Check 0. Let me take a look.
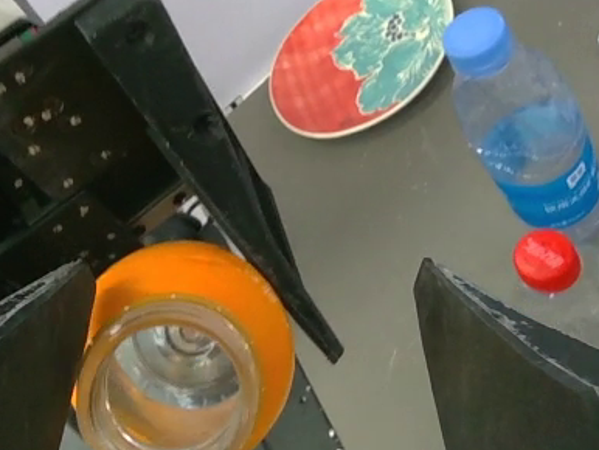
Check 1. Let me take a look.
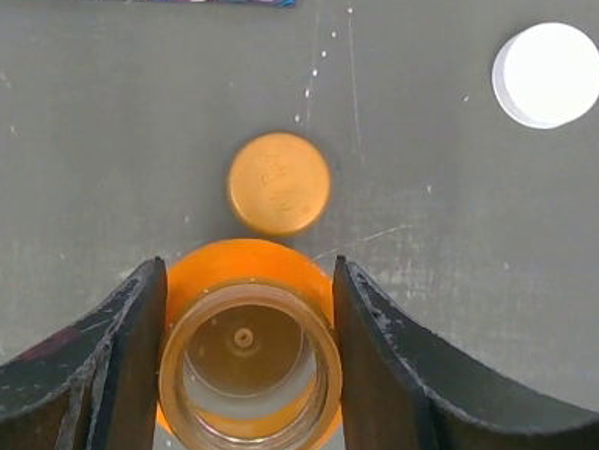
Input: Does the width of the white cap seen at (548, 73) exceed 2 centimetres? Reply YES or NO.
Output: YES
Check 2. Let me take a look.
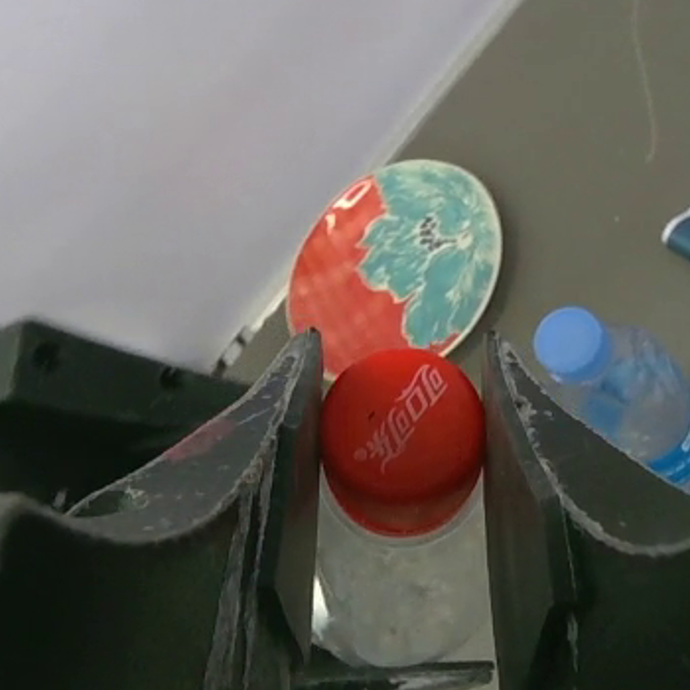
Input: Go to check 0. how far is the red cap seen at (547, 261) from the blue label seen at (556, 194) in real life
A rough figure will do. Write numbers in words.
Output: ten centimetres
